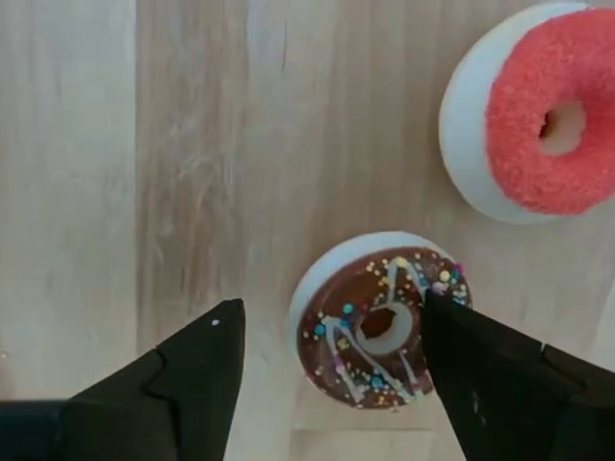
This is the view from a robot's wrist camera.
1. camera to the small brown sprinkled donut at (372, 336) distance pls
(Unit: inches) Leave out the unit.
5
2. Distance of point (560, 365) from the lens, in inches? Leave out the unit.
3
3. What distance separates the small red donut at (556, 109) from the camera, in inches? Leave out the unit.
4
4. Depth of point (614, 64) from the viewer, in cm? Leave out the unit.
10
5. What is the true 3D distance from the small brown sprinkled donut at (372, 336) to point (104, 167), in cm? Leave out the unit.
8
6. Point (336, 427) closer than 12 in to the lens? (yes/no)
yes
